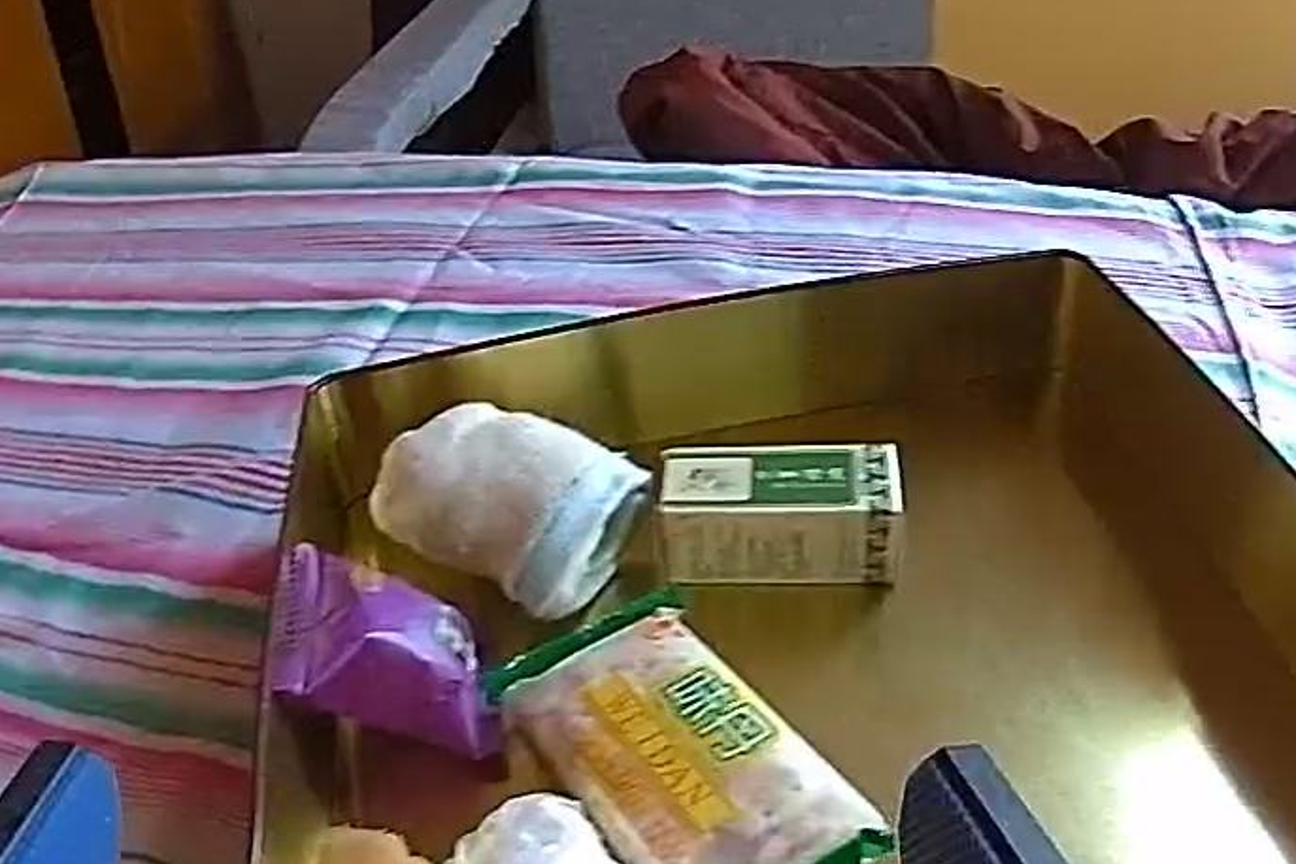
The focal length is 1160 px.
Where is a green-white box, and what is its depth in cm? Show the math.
Pixel: (778, 512)
Opposite edges: (653, 515), (902, 515)
Size in pixels = 902 − 653 = 249 px
True size ≈ 7.2 cm
Distance from the camera = focal length × true size / size in pixels = 1160 × 7.2 / 249 = 33.5 cm
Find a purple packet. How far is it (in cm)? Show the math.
Pixel: (370, 649)
Opposite edges: (273, 619), (483, 682)
Size in pixels = √((483 − 273)² + (682 − 619)²) = 219 px
True size ≈ 5.6 cm
Distance from the camera = focal length × true size / size in pixels = 1160 × 5.6 / 219 = 29.7 cm
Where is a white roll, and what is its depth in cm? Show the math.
Pixel: (502, 502)
Opposite edges: (464, 578), (548, 418)
Size in pixels = √((548 − 464)² + (578 − 418)²) = 181 px
True size ≈ 5.4 cm
Distance from the camera = focal length × true size / size in pixels = 1160 × 5.4 / 181 = 34.6 cm
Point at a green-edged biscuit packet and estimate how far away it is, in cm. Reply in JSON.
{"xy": [691, 793], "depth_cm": 25.3}
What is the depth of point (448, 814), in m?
0.29
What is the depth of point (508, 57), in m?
1.05
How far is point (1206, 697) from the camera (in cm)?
27.1
